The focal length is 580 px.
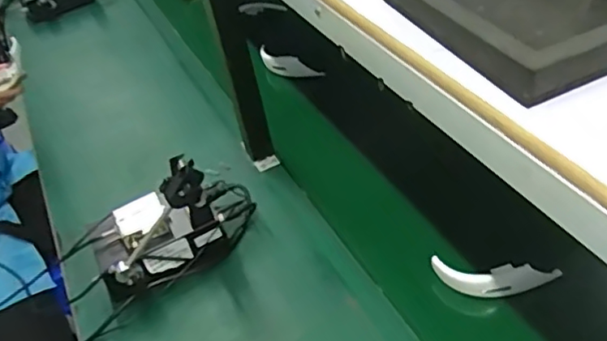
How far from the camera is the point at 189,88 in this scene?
1.470m

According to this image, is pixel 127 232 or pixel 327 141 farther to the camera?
pixel 327 141

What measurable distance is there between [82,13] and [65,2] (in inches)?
2.52

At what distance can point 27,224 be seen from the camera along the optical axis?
4.313 feet

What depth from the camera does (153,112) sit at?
147.1cm

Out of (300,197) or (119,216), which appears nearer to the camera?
(119,216)

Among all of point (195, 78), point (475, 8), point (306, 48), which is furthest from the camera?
point (195, 78)

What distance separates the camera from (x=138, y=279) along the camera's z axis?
887mm

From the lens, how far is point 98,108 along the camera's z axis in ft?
4.796

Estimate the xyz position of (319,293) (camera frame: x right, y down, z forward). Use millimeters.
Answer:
(26, 179, 882)

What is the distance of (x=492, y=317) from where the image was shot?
0.863 metres

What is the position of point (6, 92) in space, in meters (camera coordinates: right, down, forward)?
(-0.576, -0.158, 1.211)

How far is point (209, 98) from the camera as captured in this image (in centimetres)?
142.4

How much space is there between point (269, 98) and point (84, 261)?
1.911ft

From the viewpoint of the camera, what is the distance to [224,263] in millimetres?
931

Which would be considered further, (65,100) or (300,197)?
(65,100)

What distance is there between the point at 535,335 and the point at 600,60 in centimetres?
55.7

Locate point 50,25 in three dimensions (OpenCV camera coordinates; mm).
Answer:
(-700, -412, 1694)

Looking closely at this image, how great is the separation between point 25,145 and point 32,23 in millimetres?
483

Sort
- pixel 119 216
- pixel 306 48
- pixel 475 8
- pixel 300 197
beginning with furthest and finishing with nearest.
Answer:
pixel 306 48 > pixel 300 197 > pixel 119 216 > pixel 475 8

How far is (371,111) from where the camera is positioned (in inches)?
51.00

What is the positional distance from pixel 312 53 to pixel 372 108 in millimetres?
183

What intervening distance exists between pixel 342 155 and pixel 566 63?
35.90 inches
